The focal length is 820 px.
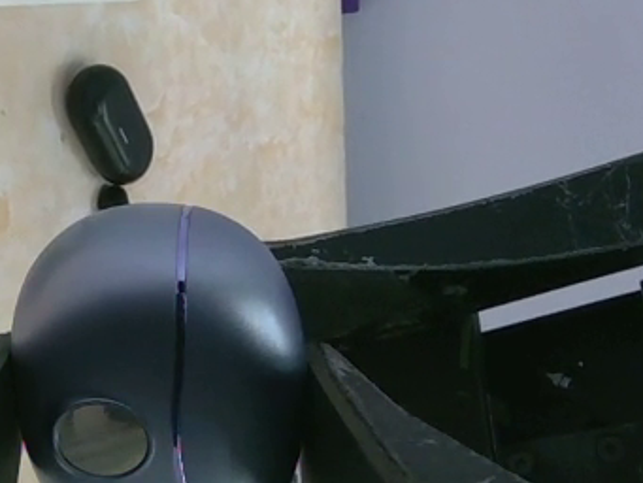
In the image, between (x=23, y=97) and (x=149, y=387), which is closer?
(x=149, y=387)

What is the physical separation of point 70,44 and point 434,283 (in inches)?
11.09

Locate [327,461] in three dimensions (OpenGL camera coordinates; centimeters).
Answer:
(0.0, -3.2, -11.9)

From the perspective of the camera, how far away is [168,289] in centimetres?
11.4

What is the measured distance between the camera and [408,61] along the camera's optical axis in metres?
0.78

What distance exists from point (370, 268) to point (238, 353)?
60 millimetres

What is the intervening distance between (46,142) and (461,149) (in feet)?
1.56

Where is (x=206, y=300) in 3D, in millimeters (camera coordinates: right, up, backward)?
(-17, -9, -116)

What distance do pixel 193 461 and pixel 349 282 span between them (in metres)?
0.06

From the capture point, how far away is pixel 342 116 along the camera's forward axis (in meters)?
0.74

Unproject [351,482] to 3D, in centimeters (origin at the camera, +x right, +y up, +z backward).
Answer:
(0.3, -3.0, -10.5)

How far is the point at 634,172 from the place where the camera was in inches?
7.10

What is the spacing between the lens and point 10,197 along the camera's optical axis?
363mm

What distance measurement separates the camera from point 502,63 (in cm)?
74.9

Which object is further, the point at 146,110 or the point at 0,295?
the point at 146,110

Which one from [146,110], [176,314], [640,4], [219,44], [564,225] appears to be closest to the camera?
[176,314]

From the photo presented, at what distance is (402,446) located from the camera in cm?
9.7

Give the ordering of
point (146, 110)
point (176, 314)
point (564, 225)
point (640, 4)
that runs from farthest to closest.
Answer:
point (640, 4) → point (146, 110) → point (564, 225) → point (176, 314)

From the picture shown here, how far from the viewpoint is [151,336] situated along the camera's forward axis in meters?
0.12

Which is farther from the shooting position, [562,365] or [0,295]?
[0,295]

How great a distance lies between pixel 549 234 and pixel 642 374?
0.04 meters

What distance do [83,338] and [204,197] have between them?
42.0 centimetres

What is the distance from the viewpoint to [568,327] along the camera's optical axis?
0.659 feet
